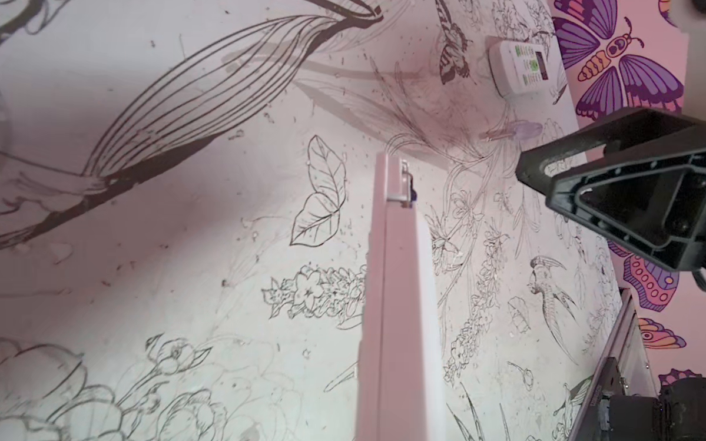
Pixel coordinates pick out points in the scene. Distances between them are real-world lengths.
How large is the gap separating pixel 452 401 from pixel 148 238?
223 millimetres

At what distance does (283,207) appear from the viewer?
0.221 m

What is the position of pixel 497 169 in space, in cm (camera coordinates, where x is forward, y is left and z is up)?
(40.0, -15.1, 5.0)

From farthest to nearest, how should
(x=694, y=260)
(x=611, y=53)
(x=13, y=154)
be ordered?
(x=611, y=53) → (x=694, y=260) → (x=13, y=154)

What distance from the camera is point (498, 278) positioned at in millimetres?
360

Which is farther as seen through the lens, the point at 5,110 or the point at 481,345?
the point at 481,345

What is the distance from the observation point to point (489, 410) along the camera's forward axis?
1.024 feet

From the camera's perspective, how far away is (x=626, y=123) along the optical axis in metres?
0.203

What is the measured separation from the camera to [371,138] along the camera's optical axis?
279 millimetres

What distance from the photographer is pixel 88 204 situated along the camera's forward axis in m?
0.166

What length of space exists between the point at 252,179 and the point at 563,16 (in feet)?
2.248

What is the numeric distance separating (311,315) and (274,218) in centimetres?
5.2

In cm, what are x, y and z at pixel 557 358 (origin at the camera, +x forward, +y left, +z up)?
(42.1, -23.5, -14.8)

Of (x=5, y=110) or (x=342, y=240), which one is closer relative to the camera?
(x=5, y=110)

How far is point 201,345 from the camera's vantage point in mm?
180

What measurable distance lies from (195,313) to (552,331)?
388 mm

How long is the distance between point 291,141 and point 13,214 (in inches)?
4.75

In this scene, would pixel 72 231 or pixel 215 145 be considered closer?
pixel 72 231

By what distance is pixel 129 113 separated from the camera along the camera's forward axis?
0.182m

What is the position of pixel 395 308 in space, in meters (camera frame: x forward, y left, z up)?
(0.086, -0.010, -0.018)

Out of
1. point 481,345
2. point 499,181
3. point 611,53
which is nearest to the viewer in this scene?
point 481,345

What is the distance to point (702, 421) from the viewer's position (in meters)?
0.360

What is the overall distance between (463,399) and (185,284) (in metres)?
0.218
